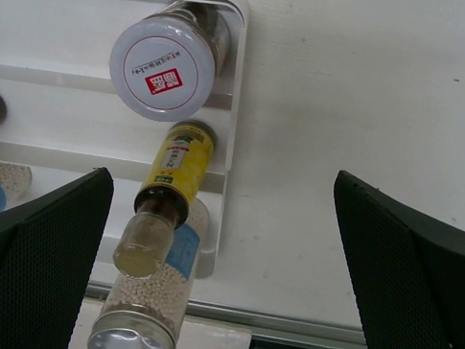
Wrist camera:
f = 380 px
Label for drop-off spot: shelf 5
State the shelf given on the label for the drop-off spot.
shelf 5
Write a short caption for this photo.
Containers on a white rack
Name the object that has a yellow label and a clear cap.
a small bottle
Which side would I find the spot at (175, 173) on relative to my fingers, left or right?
Left.
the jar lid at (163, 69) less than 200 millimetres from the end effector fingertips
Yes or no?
Yes.
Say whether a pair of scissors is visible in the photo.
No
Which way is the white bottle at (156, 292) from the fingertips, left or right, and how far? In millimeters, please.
Left by 52 millimetres.
